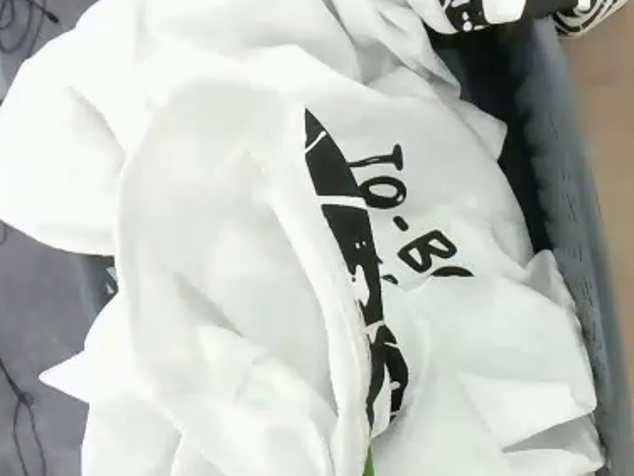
Which is at a greater distance from the camera, the spot at 329,316 or the spot at 552,426?
Answer:
spot at 552,426
Camera distance of the spot at 353,0? I need it in mm. Digits only.
Answer:
224
Which of these two is further from the camera: the spot at 194,291, the spot at 612,360?
Answer:
spot at 612,360
Tell me the distance between the camera and the spot at 236,331. I need it in mm. Digits only.
Answer:
130
What's the z-distance of the spot at 268,411 from the camera? I need it in mm. Digits only.
Answer:
123
